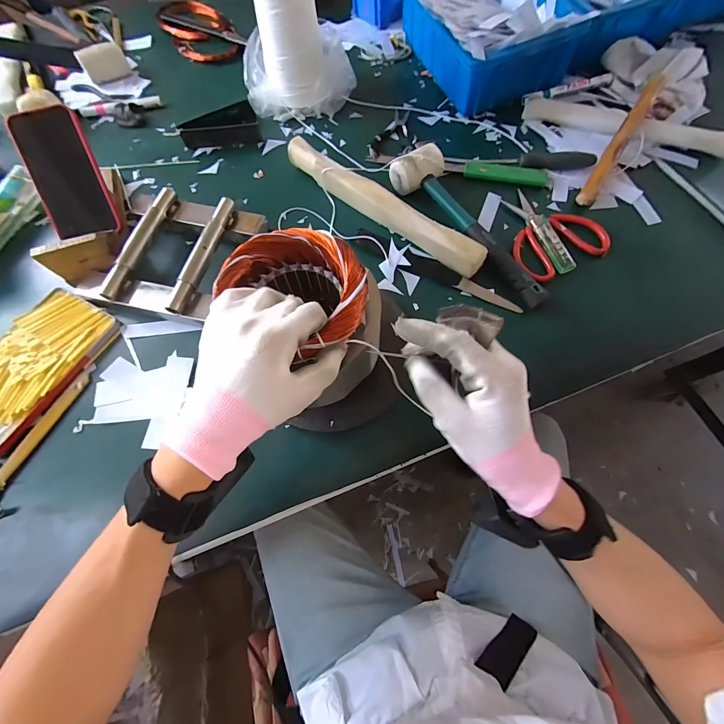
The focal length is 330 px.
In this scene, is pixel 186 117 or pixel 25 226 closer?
pixel 25 226

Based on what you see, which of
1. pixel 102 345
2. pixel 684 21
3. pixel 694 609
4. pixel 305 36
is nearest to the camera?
pixel 694 609

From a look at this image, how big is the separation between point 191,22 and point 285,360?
33.82 inches

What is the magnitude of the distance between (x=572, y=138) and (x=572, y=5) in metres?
0.184

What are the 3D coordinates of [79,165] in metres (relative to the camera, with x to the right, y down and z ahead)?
(-0.375, -0.260, 0.441)

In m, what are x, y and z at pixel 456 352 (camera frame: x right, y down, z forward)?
(0.061, -0.006, 0.215)

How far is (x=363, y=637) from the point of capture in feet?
1.436

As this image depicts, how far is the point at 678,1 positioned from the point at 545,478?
0.764 meters

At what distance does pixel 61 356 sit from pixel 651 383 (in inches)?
61.42

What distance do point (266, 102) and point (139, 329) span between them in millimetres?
429

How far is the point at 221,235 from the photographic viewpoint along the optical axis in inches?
17.30

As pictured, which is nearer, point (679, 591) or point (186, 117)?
point (679, 591)

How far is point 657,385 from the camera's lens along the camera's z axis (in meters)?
1.144

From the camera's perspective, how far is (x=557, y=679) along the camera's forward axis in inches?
14.16

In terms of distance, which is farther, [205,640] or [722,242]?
[205,640]

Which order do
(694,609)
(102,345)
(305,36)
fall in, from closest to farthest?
(694,609), (102,345), (305,36)

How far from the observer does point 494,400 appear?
0.214m

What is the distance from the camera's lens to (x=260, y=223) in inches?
18.14

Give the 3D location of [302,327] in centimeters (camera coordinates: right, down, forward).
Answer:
(-4.1, -2.4, 23.3)

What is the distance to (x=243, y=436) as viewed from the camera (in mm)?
227

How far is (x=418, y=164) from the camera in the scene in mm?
457

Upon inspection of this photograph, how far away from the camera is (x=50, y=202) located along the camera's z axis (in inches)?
17.26

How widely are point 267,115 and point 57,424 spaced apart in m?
0.556
